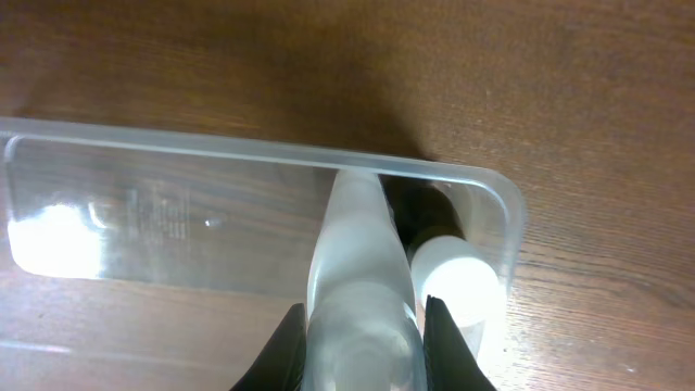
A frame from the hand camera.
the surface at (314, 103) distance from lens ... 22.9 centimetres.
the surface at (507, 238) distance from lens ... 24.9 centimetres.
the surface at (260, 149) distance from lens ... 23.6 centimetres.
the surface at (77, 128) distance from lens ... 23.5 centimetres.
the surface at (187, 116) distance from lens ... 23.2 centimetres.
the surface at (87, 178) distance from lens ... 24.2 centimetres.
